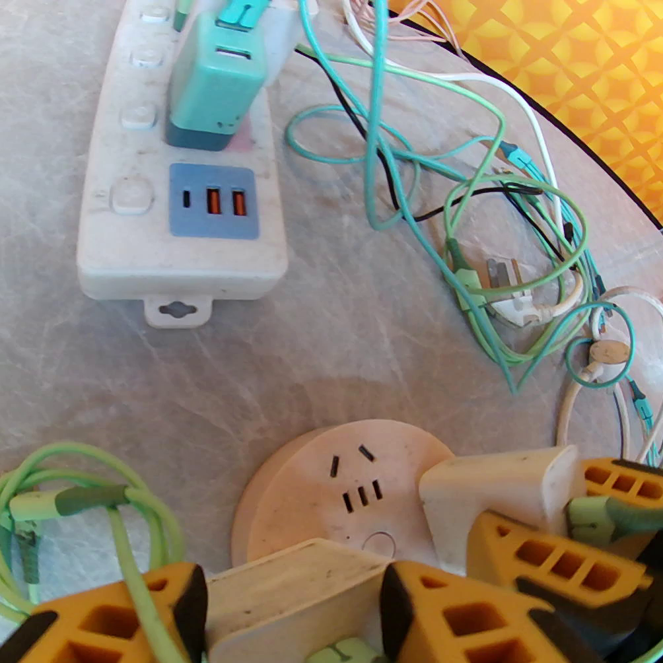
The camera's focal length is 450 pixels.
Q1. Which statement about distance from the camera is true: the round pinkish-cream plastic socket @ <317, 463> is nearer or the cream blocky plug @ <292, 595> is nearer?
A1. the cream blocky plug is nearer

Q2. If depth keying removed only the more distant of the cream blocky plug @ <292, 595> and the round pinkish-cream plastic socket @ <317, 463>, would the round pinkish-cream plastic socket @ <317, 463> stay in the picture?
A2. no

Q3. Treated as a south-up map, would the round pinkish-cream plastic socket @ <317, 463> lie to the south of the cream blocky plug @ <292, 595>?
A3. yes

